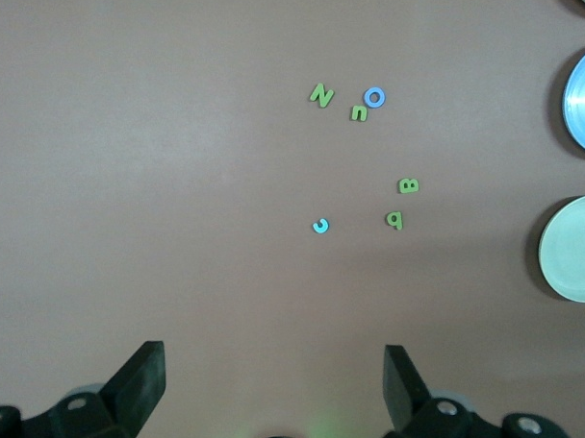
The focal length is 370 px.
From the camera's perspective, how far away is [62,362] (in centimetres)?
68.8

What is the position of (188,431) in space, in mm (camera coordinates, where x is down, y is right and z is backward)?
(410, -200, -711)

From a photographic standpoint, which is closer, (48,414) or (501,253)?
(48,414)

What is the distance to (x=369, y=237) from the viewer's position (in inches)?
25.96

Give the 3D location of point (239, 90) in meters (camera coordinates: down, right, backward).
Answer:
(-0.214, -0.089, -0.623)

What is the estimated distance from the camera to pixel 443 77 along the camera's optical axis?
622 millimetres

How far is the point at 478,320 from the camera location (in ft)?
2.239

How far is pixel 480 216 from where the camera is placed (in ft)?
2.150

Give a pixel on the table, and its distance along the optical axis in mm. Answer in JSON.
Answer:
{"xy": [132, 180], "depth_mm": 643}

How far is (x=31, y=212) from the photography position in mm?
649

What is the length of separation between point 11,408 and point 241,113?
57.3 cm

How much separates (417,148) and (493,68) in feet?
0.598

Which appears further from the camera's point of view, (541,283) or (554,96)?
(541,283)

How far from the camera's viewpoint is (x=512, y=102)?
62.8 cm

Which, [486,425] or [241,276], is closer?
[486,425]

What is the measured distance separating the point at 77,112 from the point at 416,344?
28.46 inches

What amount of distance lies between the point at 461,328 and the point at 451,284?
0.089 m

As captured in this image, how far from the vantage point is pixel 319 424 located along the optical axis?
2.327ft
